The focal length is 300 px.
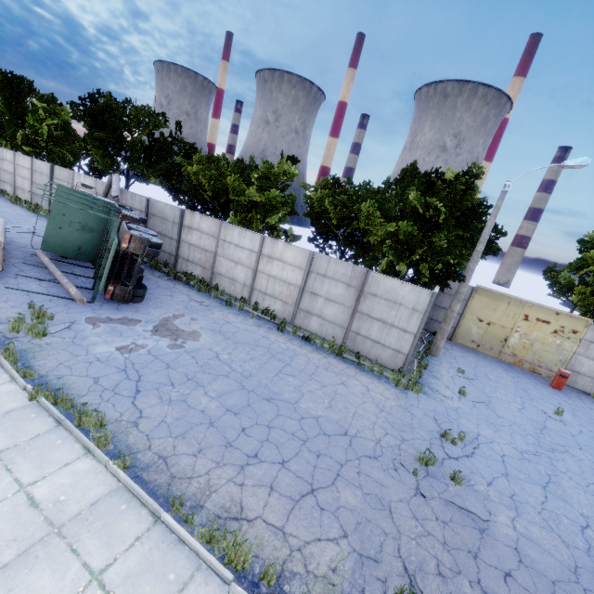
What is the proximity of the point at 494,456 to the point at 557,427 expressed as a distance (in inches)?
206

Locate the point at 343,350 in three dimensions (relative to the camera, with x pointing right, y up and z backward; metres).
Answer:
(2.00, -2.28, -12.68)

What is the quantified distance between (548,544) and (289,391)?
22.5 feet

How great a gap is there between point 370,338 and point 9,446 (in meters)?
11.4

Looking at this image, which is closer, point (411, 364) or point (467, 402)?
point (467, 402)

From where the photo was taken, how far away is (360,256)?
16453mm

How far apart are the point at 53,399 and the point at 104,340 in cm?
312

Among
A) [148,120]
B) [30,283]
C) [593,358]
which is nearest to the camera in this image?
[30,283]

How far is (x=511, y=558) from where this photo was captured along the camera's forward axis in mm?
5922

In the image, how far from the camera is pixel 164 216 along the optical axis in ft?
57.9

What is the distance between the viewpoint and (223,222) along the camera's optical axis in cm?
1577

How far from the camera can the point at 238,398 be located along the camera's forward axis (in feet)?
27.3

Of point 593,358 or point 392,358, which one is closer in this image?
point 392,358

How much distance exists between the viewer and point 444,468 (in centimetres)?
775

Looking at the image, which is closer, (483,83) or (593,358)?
(593,358)

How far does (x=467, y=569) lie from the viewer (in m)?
5.48

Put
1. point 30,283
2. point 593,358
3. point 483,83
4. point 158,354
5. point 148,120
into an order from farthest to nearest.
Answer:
1. point 483,83
2. point 148,120
3. point 593,358
4. point 30,283
5. point 158,354

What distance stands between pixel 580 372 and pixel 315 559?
1930cm

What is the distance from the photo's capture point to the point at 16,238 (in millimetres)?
15984

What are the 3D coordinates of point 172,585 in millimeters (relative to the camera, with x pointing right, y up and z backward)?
(-1753, -4048, -4172)

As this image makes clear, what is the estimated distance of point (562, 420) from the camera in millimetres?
12375

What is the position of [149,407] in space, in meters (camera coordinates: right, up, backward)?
(-3.55, -2.67, -7.16)

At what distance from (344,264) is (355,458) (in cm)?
813
